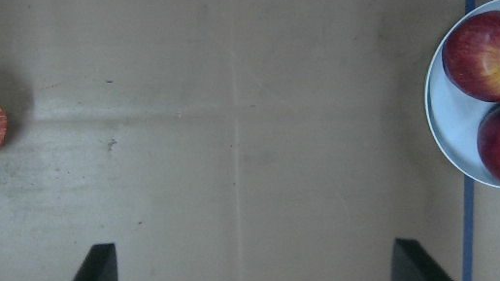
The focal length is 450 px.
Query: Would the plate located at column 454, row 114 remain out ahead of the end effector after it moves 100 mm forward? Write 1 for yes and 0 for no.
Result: 1
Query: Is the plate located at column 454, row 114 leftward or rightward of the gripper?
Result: Confirmed: right.
